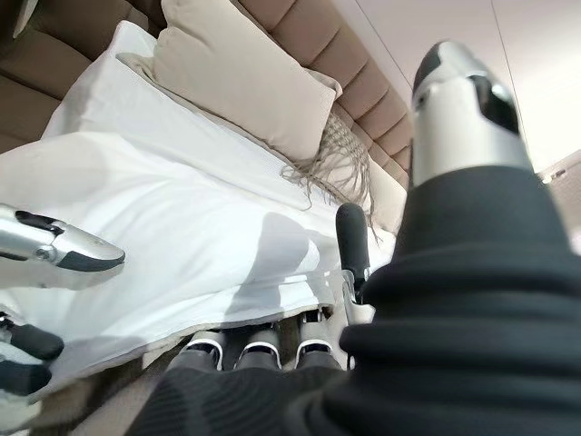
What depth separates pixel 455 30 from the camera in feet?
3.874

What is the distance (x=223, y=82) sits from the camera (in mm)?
724

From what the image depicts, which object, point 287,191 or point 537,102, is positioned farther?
point 537,102

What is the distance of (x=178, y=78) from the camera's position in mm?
666

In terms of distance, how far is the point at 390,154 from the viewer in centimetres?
149.9

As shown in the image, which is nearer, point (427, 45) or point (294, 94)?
point (294, 94)

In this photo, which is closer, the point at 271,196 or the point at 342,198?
the point at 271,196

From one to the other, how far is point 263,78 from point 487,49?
112.2 centimetres

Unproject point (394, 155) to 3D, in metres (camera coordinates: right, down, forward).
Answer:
(0.595, -0.365, 1.514)

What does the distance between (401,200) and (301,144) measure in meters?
0.700

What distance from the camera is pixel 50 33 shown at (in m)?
0.714

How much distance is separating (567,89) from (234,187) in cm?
191.3

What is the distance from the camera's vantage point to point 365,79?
115.2 centimetres

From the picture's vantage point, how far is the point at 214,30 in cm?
71.1

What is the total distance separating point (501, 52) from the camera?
125.4 cm

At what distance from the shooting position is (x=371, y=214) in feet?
3.914

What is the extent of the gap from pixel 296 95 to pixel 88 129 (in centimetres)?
62.9

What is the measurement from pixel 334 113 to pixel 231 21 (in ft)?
1.710

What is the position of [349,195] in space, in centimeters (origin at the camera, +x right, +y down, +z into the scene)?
(25.3, -10.5, 107.8)

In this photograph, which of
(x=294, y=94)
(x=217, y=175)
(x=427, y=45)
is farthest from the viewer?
(x=427, y=45)

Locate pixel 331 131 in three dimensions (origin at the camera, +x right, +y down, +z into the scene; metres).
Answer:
(0.178, -0.348, 1.054)

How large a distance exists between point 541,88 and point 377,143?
91.1 centimetres

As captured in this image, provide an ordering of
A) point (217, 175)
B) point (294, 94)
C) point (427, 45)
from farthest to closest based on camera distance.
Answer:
point (427, 45)
point (294, 94)
point (217, 175)
